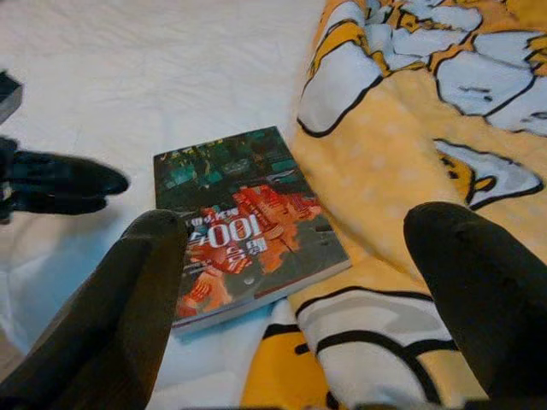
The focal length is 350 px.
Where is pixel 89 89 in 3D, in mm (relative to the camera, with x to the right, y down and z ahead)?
(-264, -163, 494)

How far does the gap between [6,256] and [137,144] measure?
0.169 m

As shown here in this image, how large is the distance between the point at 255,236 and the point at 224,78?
303mm

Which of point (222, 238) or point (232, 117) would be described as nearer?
point (222, 238)

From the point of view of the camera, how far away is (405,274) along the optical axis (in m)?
0.192

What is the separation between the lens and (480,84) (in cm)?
41.6

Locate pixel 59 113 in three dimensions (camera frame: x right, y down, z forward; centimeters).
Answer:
(-28.4, -11.9, 45.7)

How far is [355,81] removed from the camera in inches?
11.78

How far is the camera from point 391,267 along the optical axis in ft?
0.672

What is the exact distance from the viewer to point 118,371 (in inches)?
2.39

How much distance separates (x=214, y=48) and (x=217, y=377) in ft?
1.648

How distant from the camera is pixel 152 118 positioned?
0.434 m

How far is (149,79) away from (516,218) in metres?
0.480

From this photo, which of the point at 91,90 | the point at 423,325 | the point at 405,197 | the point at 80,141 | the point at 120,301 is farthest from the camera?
the point at 91,90

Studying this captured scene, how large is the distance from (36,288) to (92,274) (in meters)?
0.297

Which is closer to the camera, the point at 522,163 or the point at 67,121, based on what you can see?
the point at 522,163

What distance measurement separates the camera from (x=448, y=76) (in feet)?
1.426

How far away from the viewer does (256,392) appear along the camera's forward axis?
20.4 cm

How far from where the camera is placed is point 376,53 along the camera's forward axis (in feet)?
1.543

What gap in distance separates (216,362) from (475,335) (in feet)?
0.640

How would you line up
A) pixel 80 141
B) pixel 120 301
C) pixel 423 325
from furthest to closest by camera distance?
1. pixel 80 141
2. pixel 423 325
3. pixel 120 301

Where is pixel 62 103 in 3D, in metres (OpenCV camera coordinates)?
(-0.289, -0.136, 0.471)

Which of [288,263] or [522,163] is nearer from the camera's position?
[288,263]
